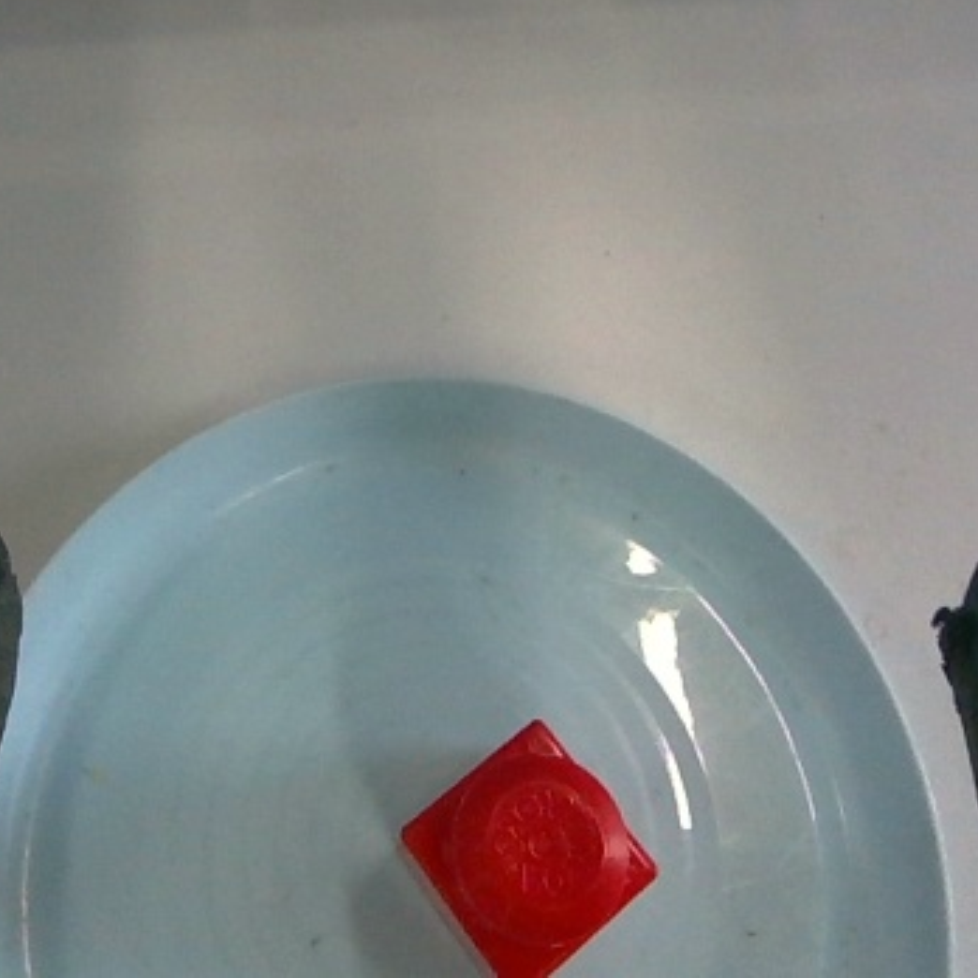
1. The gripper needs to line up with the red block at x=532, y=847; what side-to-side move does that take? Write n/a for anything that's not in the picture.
1.3cm right
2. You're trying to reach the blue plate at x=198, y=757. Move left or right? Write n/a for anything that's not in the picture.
left
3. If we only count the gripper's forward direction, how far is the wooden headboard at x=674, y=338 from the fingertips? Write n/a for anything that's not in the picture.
n/a
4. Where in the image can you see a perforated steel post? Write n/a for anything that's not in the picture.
n/a
